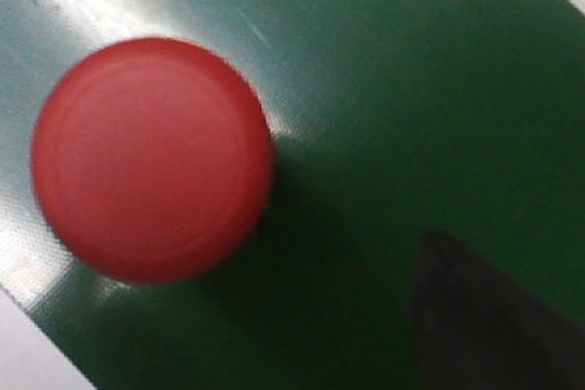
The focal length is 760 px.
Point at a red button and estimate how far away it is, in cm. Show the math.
Location: (153, 153)
Edges: (135, 41), (169, 280)
Apparent size = √((169 - 135)² + (280 - 41)²) = 241 px
Real size ≈ 3.4 cm
Distance from the camera = focal length × real size / apparent size = 760 × 3.4 / 241 = 10.7 cm
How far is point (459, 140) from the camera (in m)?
0.186
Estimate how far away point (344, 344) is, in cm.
18.3
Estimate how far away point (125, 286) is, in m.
0.187
